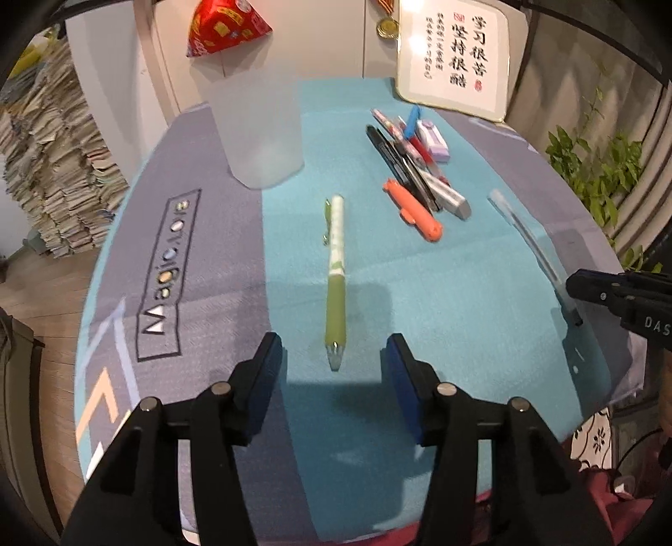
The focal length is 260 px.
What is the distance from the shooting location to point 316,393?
0.413 ft

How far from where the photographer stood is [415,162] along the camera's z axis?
0.760 ft

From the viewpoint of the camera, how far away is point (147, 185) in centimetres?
22.8

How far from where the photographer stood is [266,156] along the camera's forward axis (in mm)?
187

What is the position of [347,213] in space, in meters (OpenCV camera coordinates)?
(0.008, -0.046, 0.194)

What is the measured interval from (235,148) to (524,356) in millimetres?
261

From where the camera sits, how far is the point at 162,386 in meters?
0.121

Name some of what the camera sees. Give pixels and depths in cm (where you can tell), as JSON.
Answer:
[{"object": "clear pen", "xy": [527, 235]}, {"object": "green pen", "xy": [336, 275], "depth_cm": 15.2}, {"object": "orange marker", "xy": [414, 208], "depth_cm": 18.3}, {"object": "purple correction tape", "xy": [435, 141], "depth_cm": 23.5}, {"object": "blue pen", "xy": [414, 122], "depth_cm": 25.4}, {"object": "frosted cup", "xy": [258, 130], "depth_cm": 16.5}]

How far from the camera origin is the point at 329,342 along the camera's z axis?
13.1cm

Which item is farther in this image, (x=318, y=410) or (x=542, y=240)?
(x=542, y=240)

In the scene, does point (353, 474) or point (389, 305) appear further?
point (389, 305)

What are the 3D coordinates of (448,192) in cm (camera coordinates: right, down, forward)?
(9.3, -6.8, 19.5)

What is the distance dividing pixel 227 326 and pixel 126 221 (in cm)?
18.3

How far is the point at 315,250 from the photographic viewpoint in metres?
0.175

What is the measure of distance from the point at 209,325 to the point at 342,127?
25.7 cm

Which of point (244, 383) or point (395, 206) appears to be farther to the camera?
point (395, 206)

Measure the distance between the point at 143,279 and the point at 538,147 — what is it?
41.68 inches

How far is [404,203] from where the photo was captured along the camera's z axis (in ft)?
0.621
